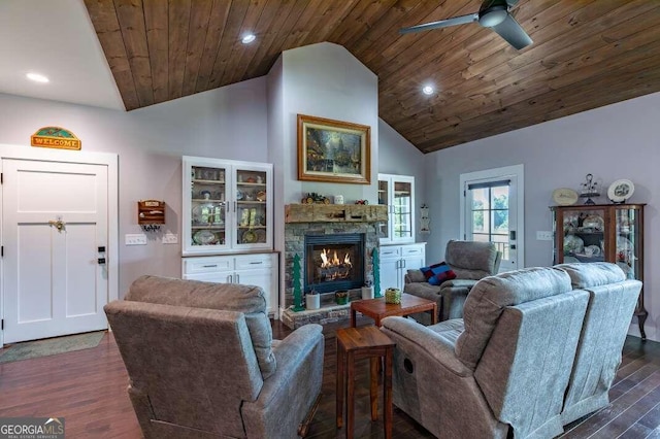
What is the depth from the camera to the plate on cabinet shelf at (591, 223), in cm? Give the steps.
Edge pixels: (582, 223), (604, 223)
Actual size across the line of sight ≈ 26.8 cm
Apparent size = 604 − 582 = 22 px
Focal length ≈ 320 px
Depth = focal length × actual size / apparent size = 320 × 26.8 / 22 = 389.8 cm
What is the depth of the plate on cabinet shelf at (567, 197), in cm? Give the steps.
Edge pixels: (552, 196), (578, 196)
Actual size across the line of sight ≈ 34.8 cm
Apparent size = 578 − 552 = 26 px
Depth = focal length × actual size / apparent size = 320 × 34.8 / 26 = 428.3 cm
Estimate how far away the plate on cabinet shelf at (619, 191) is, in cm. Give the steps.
Edge pixels: (606, 191), (634, 191)
Actual size across the line of sight ≈ 32.6 cm
Apparent size = 634 − 606 = 28 px
Depth = focal length × actual size / apparent size = 320 × 32.6 / 28 = 372.6 cm
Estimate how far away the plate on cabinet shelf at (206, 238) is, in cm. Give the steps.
Edge pixels: (192, 240), (218, 238)
Actual size across the line of sight ≈ 34.0 cm
Apparent size = √((218 − 192)² + (240 − 238)²) = 26 px
Depth = focal length × actual size / apparent size = 320 × 34.0 / 26 = 418.5 cm
